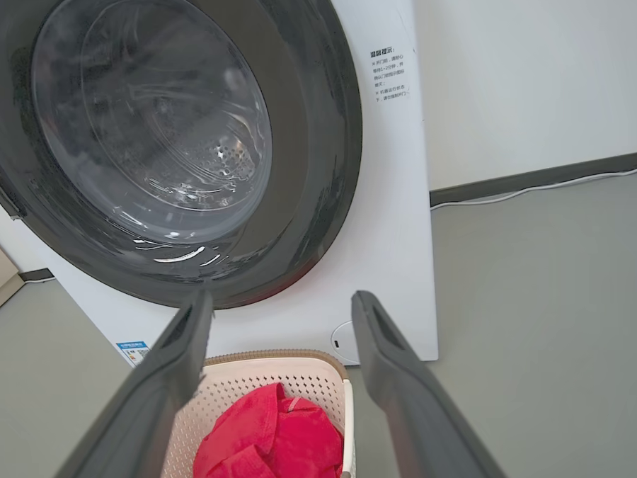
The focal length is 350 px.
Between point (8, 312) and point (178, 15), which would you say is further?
point (8, 312)

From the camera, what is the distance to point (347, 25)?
12.27 inches

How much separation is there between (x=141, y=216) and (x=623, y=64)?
94.6cm

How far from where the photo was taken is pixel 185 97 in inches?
14.70

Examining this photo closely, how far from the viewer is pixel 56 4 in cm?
29.6

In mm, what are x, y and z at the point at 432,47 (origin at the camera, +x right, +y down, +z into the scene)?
(221, -377, 708)

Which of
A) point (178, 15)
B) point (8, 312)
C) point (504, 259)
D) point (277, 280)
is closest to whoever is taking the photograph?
point (178, 15)

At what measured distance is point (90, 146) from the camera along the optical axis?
1.362 feet

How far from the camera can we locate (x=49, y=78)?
0.351 metres

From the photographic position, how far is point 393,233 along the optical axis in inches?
17.19

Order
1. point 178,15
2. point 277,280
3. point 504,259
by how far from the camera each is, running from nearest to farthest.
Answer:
1. point 178,15
2. point 277,280
3. point 504,259

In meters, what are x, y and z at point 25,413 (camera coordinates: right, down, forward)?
(-0.672, 0.403, 0.696)

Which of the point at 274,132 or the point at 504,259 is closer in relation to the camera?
the point at 274,132

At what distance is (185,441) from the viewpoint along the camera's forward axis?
0.485m

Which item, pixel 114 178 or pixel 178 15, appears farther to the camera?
pixel 114 178

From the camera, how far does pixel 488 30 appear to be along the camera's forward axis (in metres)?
0.691

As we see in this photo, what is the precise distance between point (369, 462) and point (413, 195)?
0.362 m

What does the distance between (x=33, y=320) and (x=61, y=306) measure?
9.7 centimetres

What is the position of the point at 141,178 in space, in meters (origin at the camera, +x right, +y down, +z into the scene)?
(-0.240, -0.082, 0.445)

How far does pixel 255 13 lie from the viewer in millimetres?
280

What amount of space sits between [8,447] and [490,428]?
920 mm

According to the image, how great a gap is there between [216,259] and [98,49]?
272 millimetres

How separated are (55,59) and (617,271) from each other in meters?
0.928
